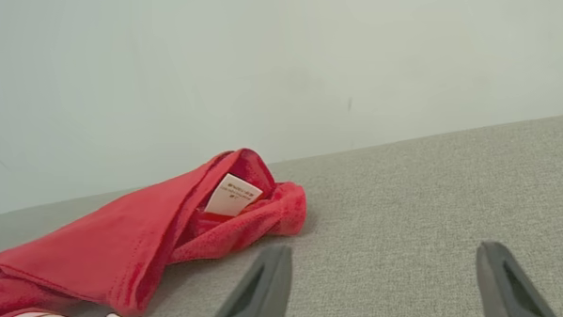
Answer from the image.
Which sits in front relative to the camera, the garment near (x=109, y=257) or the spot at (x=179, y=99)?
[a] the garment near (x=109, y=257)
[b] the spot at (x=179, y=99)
a

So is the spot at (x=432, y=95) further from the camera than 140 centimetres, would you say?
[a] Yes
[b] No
b

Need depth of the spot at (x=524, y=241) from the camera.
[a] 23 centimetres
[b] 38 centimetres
a

